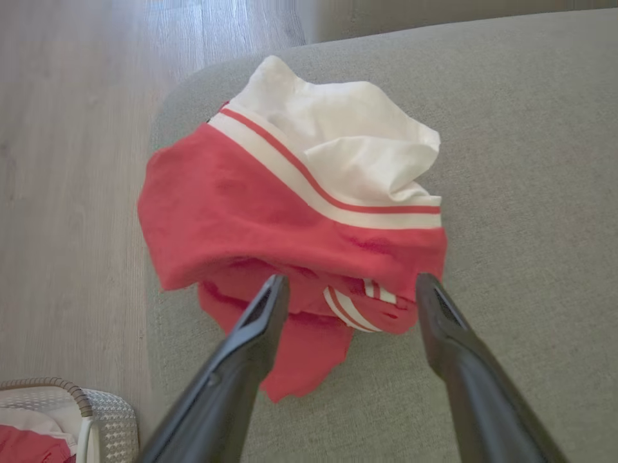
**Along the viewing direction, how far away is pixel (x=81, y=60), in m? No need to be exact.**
Approximately 0.98 m.

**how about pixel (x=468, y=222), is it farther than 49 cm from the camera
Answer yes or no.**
no

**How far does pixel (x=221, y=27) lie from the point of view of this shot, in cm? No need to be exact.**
Roughly 102 cm.

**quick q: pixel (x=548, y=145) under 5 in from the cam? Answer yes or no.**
no

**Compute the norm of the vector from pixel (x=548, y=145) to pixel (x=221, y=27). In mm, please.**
My estimate is 1044 mm.

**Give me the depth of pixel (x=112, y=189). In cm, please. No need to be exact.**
Depth: 75 cm.

